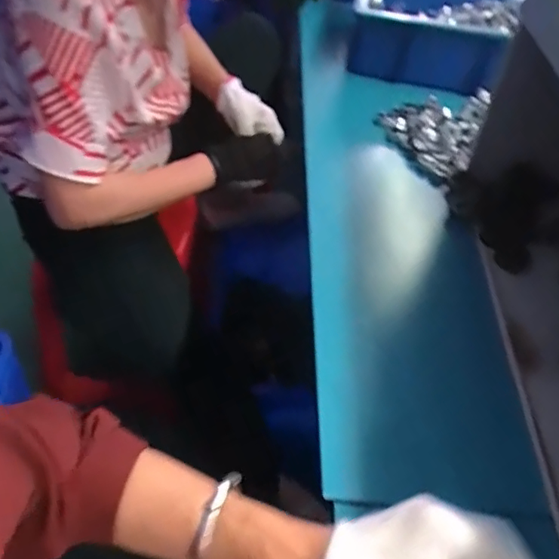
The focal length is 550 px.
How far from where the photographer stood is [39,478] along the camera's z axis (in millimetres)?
335

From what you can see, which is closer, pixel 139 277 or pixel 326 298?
pixel 326 298

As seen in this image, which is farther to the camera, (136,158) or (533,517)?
(136,158)

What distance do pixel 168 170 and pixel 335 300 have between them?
0.284m

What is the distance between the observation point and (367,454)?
0.499 meters

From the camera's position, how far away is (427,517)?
0.325m

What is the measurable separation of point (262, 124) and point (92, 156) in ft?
1.112

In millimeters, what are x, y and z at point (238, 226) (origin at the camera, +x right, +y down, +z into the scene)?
(-90, -117, 1203)

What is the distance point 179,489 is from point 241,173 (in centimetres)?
55.1

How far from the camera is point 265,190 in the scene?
3.861ft

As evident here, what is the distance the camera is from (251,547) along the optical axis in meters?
0.337

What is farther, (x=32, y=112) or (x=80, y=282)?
(x=80, y=282)

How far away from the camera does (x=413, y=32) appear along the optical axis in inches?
33.95

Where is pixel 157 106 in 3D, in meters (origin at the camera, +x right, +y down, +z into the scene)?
(-0.178, -0.251, 0.782)

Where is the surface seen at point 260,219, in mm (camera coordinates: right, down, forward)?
(-42, -132, 1201)

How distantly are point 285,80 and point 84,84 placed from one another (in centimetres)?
64.0

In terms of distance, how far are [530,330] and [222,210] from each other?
2.356 ft

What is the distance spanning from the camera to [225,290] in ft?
4.215

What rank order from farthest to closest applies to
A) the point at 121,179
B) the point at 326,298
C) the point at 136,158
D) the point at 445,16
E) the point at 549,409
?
the point at 445,16
the point at 136,158
the point at 121,179
the point at 326,298
the point at 549,409

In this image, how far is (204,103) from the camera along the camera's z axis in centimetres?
104.1

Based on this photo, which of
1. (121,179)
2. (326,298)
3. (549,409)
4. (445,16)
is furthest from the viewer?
(445,16)

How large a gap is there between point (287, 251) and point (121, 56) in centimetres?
68.8

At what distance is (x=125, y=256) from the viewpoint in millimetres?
936
